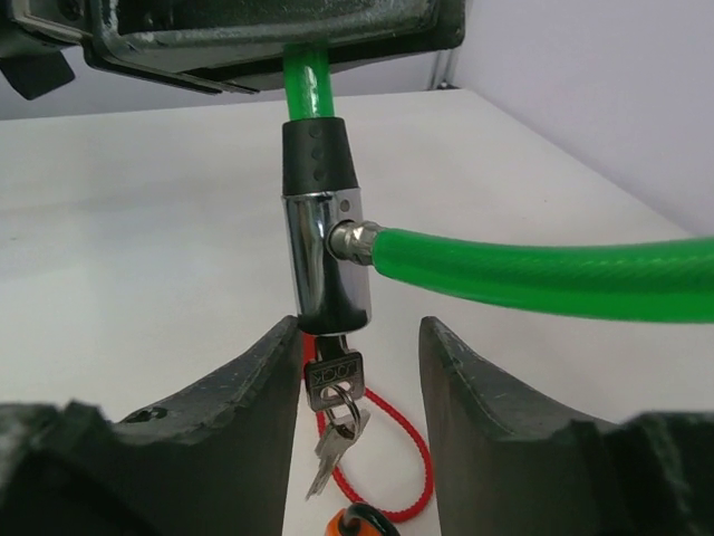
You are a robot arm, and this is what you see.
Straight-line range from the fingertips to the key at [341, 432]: 1.3 inches.
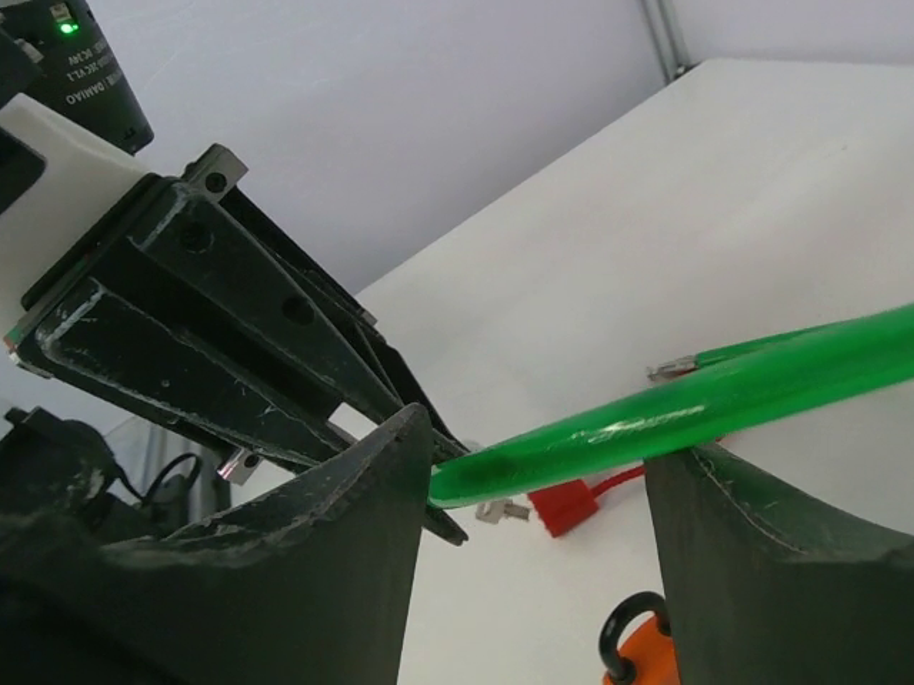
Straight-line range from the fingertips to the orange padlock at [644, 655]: 5.3 inches.
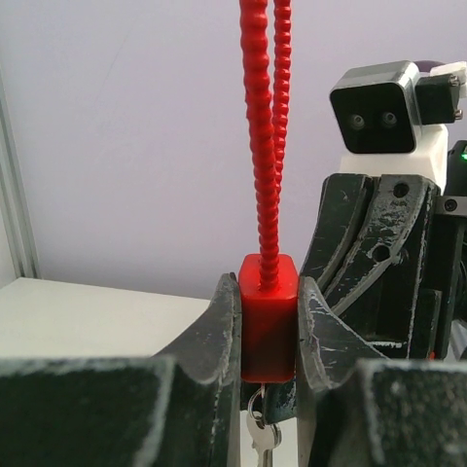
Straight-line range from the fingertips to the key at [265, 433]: 2.2 inches.
